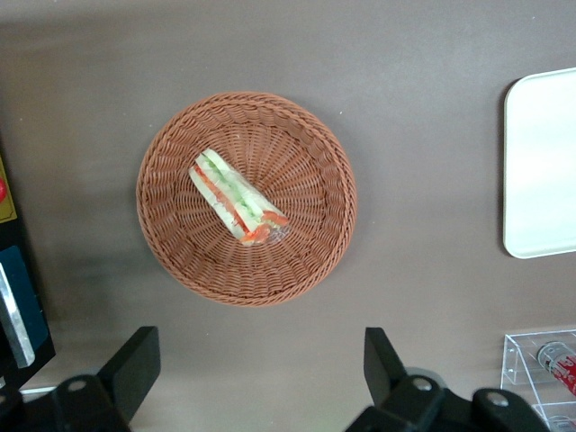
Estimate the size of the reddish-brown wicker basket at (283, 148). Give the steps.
True size ≈ 28.9 cm
Edge pixels: (137, 198), (355, 198)
Size in pixels = 355 - 137 = 218 px
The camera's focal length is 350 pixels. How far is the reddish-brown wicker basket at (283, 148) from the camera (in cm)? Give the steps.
Depth = focal length × true size / size in pixels = 350 × 28.9 / 218 = 46.4 cm
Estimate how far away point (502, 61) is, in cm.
46.3
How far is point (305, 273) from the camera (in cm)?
50.3
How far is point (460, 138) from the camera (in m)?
0.491
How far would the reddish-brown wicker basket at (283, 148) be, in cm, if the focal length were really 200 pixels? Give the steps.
Depth = focal length × true size / size in pixels = 200 × 28.9 / 218 = 26.5 cm
